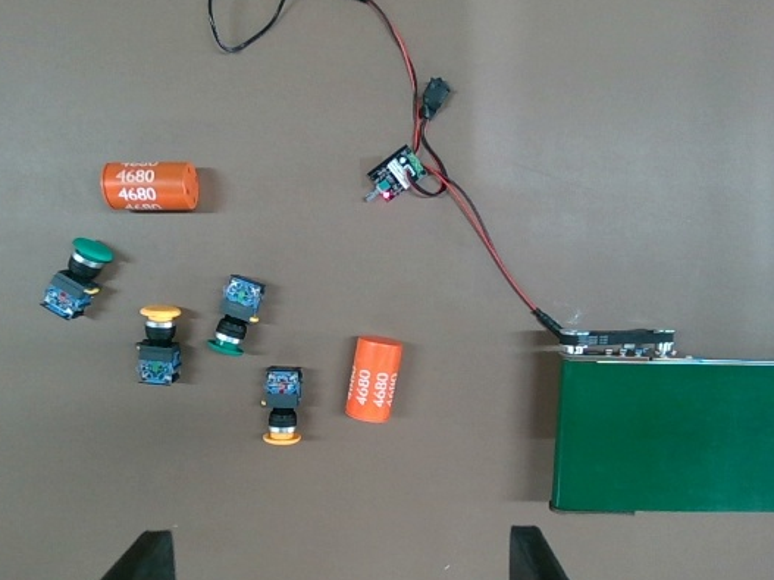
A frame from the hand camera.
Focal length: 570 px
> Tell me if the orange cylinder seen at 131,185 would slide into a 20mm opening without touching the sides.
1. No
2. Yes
1
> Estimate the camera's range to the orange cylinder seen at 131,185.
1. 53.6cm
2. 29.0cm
1
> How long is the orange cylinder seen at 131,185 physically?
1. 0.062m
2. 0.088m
2
